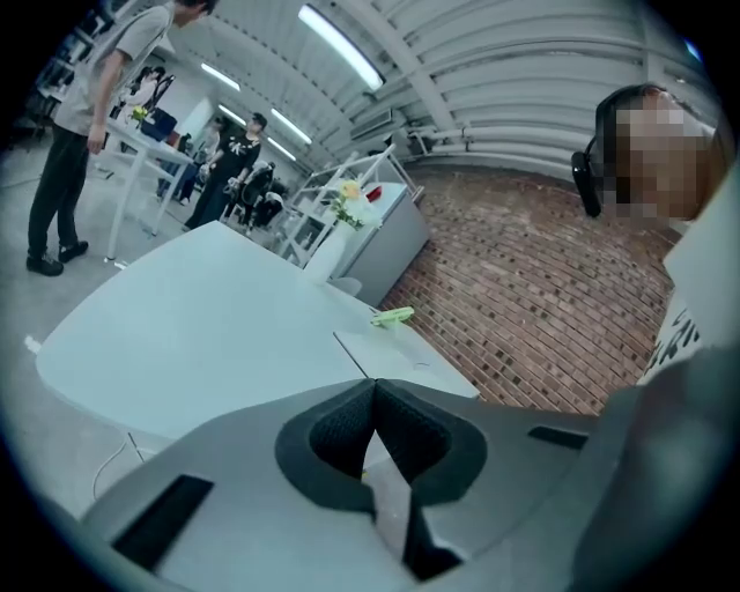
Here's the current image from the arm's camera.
Query: camera distance: the point at pixel (393, 354) less than point (450, 340)?
Result: Yep.
Query: Report the point-to-point distance between the point at pixel (393, 354) and point (450, 340). Reply in plain English.
Result: A straight line from the point at pixel (393, 354) to point (450, 340) would be 82.1 centimetres long.
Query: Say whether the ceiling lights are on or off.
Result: Switched on
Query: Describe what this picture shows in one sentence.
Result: A fisheye view over a dark gripper shows a white table with a bright green object and a vase of flowers near a brick wall, with several people in a large room.
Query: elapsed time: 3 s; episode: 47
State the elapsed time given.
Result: 3 s
Query: What distance is point (505, 200) from the camera at? Reply in plain English.
Result: In this image, the depth of point (505, 200) is roughly 120.0 centimetres.
Query: how far away is point (527, 271) from point (505, 200)
Reply in plain English.
Result: The estimated distance from point (527, 271) to point (505, 200) is 70.8 centimetres.
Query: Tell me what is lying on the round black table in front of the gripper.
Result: The table in front of the gripper is white, not black, and a bright green object is lying on it.
